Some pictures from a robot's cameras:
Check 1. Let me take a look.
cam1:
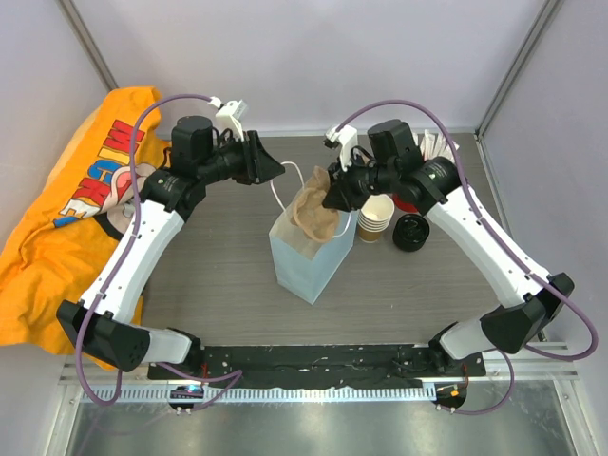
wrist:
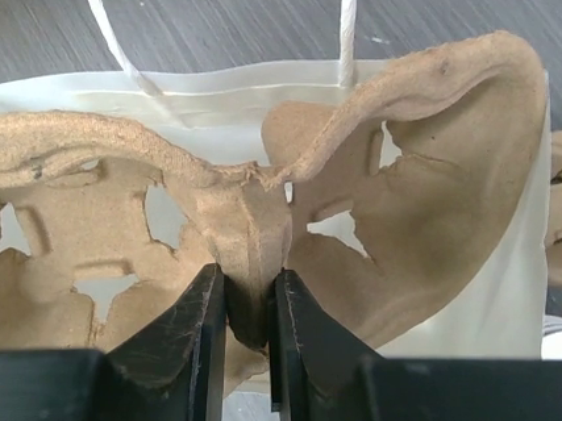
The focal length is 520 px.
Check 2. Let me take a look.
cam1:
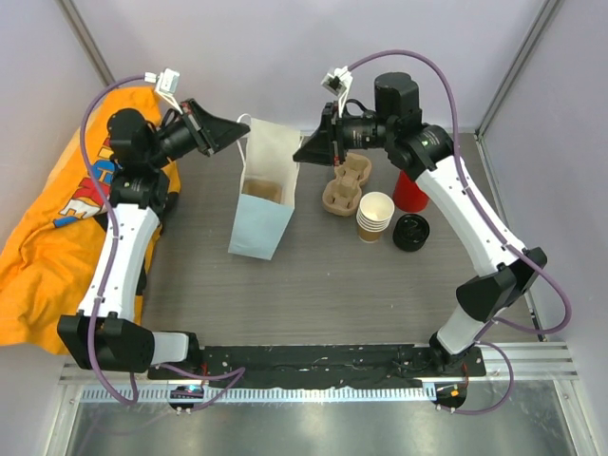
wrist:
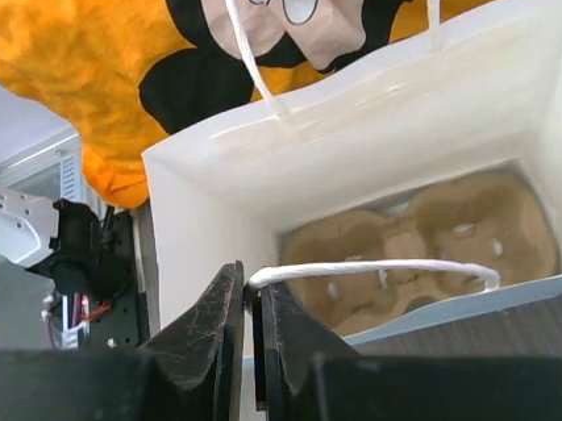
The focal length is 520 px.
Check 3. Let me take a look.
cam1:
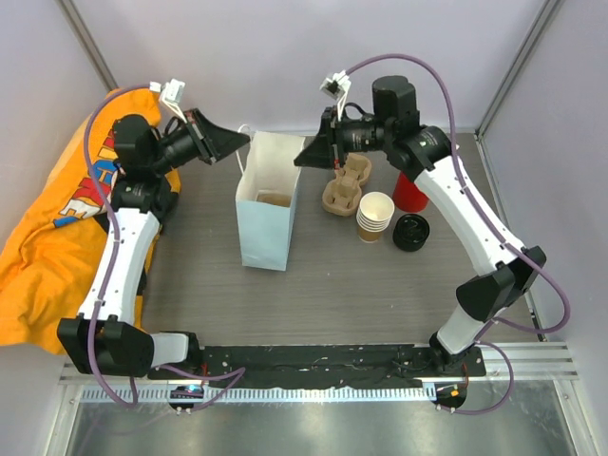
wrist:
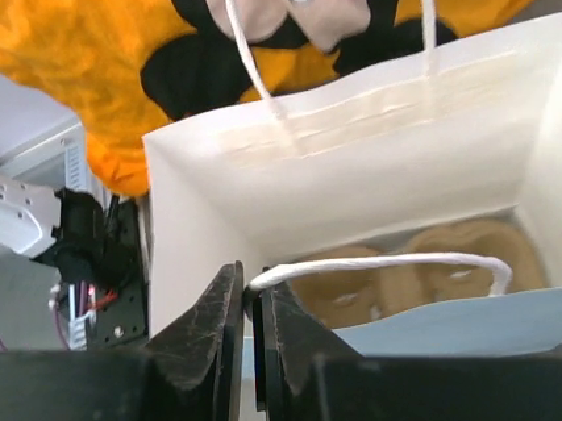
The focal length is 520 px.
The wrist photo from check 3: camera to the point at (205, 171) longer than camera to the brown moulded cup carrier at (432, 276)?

no

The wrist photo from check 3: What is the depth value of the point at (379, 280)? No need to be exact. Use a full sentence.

The camera is separated from the point at (379, 280) by 44 centimeters.

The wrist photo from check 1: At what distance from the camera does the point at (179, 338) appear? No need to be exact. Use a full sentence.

The point at (179, 338) has a depth from the camera of 9 centimeters.

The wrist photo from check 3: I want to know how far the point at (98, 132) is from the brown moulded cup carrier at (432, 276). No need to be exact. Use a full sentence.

The distance separating the point at (98, 132) and the brown moulded cup carrier at (432, 276) is roughly 47 centimeters.

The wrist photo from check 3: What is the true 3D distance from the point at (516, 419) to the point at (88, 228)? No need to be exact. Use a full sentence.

The distance separating the point at (516, 419) and the point at (88, 228) is roughly 58 centimeters.

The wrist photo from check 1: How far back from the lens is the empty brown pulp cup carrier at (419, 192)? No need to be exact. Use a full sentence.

In camera coordinates, the empty brown pulp cup carrier at (419, 192) has a depth of 18 centimeters.

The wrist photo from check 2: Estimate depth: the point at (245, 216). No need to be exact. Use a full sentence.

The point at (245, 216) has a depth from the camera of 33 centimeters.

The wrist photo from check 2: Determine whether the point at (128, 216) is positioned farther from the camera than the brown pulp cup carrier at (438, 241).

yes

